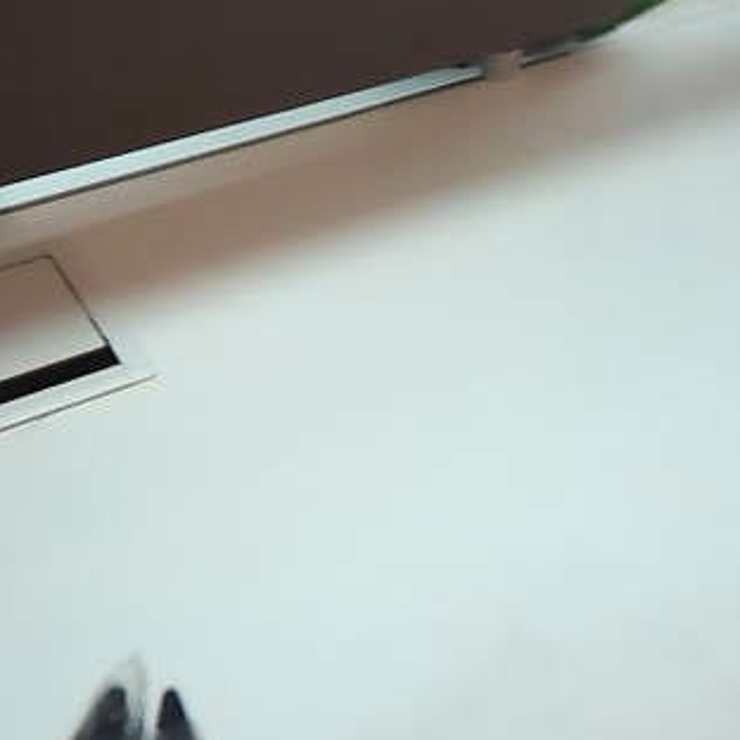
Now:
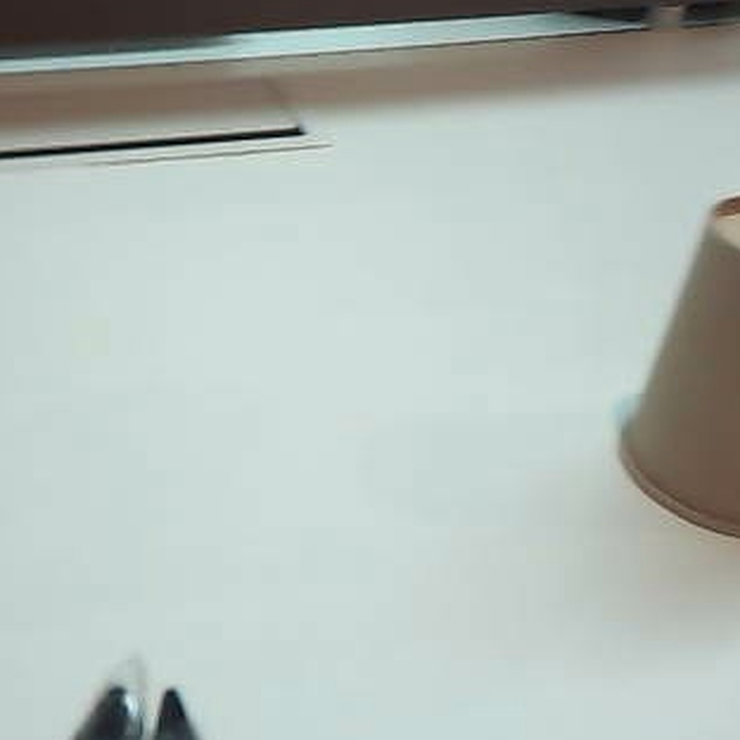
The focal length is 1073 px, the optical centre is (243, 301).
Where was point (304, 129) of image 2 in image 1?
[114, 350]
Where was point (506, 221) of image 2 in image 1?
[414, 502]
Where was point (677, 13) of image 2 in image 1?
[512, 57]
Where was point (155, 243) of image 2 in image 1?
out of view
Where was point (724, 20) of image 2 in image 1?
[560, 49]
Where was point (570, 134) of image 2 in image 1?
[446, 296]
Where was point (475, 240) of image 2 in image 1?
[385, 552]
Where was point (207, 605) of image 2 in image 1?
out of view
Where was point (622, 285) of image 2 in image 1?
[590, 613]
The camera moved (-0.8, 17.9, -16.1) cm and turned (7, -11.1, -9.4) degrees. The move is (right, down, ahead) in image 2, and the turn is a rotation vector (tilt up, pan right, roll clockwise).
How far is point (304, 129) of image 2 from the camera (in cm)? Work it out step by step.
Match in image 1: (114, 350)
Lens distortion: small
With the camera's turn undone = (114, 350) rotated by (-7, 11.1, 9.4) degrees = (304, 477)
Disparity in y = 477 - 129 = 348 px
Pixels from centre = 477 - 301 = 176 px
Depth = (focal length * move down - pixels from centre * move ahead) / disparity = (1073 * 17.9 - 176 * (-16.1)) / 348 = (19206.7 - (-2833.6)) / 348 = 22040.3 / 348 = 63.3 cm
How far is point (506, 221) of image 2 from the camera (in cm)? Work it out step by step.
Match in image 1: (414, 502)
Lens distortion: small
With the camera's turn undone = (414, 502) rotated by (-7, 11.1, 9.4) degrees = (595, 701)
Disparity in y = 701 - 221 = 480 px
Pixels from centre = 701 - 301 = 400 px
Depth = (focal length * move down - pixels from centre * move ahead) / disparity = (1073 * 17.9 - 400 * (-16.1)) / 480 = (19206.7 - (-6440)) / 480 = 25646.7 / 480 = 53.4 cm
